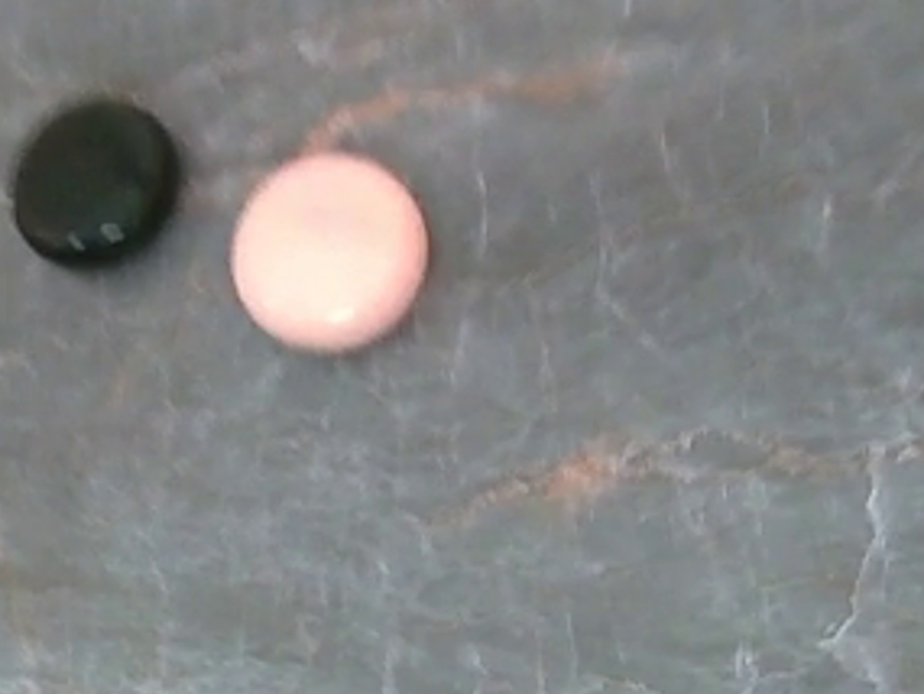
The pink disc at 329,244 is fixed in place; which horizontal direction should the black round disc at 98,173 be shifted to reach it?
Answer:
right
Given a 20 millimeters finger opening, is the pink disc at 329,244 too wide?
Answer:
yes
